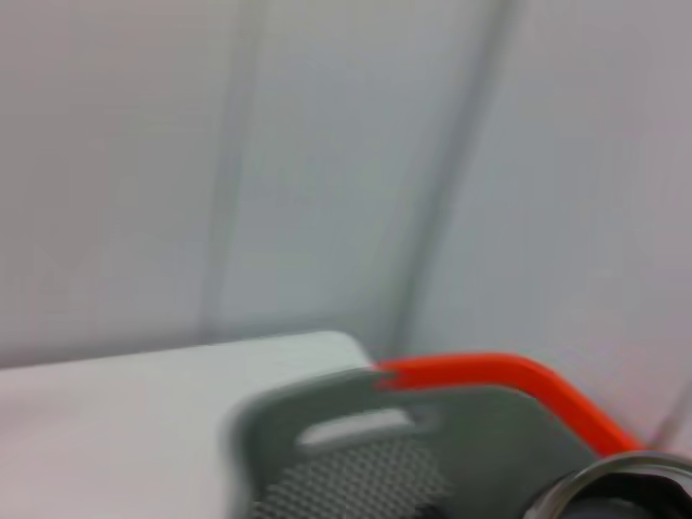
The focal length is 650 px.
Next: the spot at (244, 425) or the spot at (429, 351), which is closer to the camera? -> The spot at (244, 425)
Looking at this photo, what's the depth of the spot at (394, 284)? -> Approx. 84.6 cm
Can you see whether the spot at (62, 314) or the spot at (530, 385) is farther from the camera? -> The spot at (62, 314)
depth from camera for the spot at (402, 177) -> Approx. 75.7 cm
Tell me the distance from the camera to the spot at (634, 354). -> Approx. 51.7 cm
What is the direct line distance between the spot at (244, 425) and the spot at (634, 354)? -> Approx. 30.8 cm
